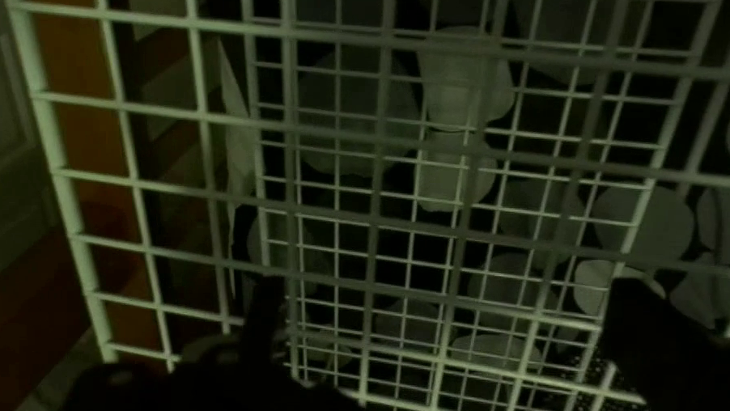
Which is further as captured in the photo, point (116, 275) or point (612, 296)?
point (116, 275)

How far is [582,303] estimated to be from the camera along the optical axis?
601 millimetres

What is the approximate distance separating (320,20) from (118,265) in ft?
0.91

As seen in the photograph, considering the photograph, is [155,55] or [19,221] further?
[19,221]

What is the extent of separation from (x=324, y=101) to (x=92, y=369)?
1.484ft

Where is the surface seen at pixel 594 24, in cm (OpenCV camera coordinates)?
(17.4, -13.8, 47.1)

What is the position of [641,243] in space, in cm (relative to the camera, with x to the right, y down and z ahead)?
(25.1, 3.5, 55.7)

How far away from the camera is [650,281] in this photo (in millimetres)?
557

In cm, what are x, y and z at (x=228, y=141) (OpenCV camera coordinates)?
(-14.3, -6.7, 61.9)

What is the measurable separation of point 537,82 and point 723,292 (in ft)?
0.87

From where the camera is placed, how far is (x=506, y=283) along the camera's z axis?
0.62 metres

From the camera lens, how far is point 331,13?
49.9cm

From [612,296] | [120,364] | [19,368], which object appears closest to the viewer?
[120,364]

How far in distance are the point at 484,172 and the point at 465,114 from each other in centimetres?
6.8

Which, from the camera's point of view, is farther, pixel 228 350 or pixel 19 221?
pixel 19 221

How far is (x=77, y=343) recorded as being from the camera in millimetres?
501

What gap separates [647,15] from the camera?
0.43 metres

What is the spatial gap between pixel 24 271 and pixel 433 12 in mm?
364

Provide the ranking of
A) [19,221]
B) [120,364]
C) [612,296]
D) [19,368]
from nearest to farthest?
1. [120,364]
2. [612,296]
3. [19,368]
4. [19,221]

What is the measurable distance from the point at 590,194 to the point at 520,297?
0.13m

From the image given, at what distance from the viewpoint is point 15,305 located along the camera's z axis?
0.41 meters

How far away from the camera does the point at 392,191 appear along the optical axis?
0.58m

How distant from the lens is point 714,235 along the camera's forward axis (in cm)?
53.9
